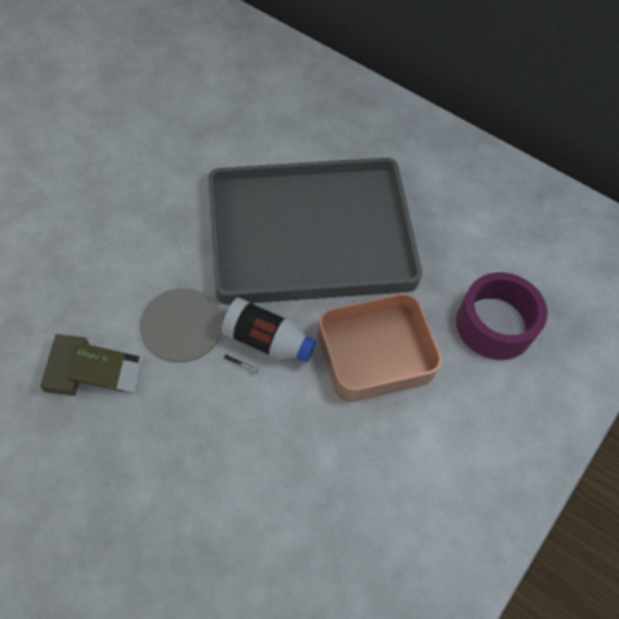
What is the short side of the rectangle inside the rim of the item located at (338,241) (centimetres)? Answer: 19
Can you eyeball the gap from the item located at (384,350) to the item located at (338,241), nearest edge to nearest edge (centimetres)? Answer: 2
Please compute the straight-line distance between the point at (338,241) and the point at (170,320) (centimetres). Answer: 25
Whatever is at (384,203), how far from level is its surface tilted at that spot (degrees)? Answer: 0
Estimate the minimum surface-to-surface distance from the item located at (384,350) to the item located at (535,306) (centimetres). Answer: 5
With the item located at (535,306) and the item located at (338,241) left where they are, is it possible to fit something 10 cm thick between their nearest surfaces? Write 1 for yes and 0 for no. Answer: 0
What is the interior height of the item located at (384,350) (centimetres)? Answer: 3
